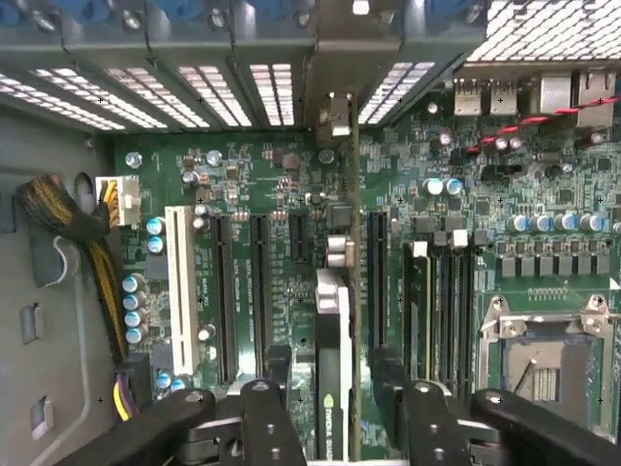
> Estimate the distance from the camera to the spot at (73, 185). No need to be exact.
Estimated at 177 mm.
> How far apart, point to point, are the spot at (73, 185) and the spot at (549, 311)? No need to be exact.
Best guess: 253 mm.
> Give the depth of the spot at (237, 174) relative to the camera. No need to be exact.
The depth is 203 mm.
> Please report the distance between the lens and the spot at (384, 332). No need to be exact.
That's 208 mm.
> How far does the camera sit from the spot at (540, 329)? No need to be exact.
211 mm, roughly.
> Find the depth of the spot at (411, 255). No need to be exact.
About 195 mm.
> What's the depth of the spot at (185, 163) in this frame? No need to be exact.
About 202 mm from the camera.
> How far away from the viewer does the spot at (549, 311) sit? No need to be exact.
That's 211 mm.
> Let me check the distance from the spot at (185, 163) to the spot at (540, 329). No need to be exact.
Around 213 mm.
